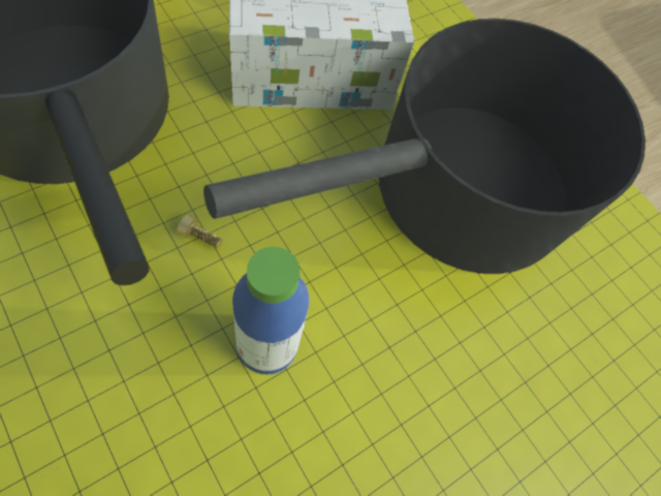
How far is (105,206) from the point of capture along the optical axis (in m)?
0.32

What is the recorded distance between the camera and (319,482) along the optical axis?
0.40 meters

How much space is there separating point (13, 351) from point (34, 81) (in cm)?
26.6

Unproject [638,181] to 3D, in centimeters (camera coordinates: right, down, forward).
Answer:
(81.7, -17.7, 141.9)

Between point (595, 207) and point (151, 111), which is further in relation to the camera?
point (151, 111)

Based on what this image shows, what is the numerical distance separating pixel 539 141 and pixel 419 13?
21.2 cm

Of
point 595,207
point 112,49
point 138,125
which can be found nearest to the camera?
point 595,207

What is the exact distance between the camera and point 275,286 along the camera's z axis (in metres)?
0.30

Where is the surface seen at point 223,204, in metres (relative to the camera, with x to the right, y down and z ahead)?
(-0.065, -0.027, 0.327)

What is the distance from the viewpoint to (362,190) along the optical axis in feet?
1.68

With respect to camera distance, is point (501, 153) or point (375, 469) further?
point (501, 153)

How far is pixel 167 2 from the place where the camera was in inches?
23.15

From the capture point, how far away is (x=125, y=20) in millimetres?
531

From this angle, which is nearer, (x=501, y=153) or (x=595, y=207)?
(x=595, y=207)

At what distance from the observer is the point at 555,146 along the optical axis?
545 mm

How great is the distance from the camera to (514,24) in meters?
0.48

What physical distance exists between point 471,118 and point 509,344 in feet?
0.80

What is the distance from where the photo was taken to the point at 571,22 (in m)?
1.67

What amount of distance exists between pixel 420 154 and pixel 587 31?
5.165 feet

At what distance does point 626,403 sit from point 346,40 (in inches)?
15.49

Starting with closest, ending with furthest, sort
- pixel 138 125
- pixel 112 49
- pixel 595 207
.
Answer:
pixel 595 207
pixel 138 125
pixel 112 49

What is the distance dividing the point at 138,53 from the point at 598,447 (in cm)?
48.3

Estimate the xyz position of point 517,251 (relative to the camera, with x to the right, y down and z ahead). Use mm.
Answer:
(156, 3, 445)
